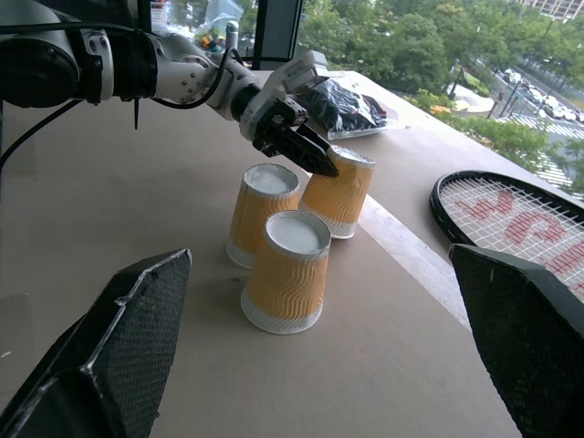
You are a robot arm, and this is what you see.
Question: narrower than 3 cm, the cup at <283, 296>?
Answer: No

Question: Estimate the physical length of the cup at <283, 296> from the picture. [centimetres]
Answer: 10.1 cm

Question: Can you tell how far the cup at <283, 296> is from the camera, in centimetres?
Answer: 27.5 cm

